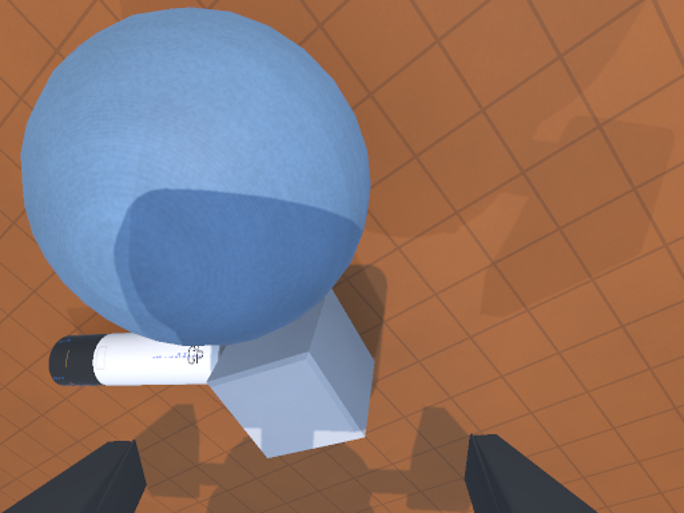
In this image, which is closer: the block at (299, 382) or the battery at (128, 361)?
The block.
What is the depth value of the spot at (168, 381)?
~6.1 in.
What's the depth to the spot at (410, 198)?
~5.0 in.
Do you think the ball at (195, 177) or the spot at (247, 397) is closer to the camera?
The ball at (195, 177).
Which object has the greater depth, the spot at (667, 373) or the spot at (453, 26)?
The spot at (667, 373).
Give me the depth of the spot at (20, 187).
~5.7 in.
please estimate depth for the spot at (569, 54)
~4.1 in.
